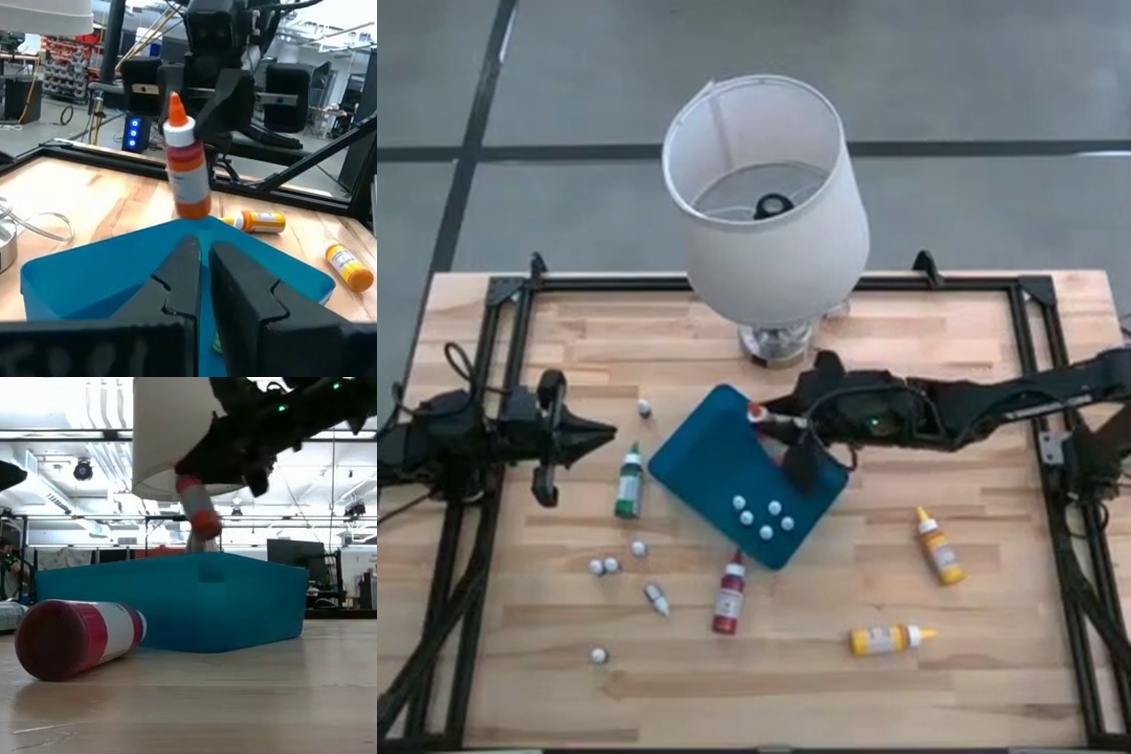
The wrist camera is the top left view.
What's the straight-line gap from fingertip to the red-orange food coloring bottle at [188, 166] in millimetres? Answer in JSON.
=> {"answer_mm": 151}
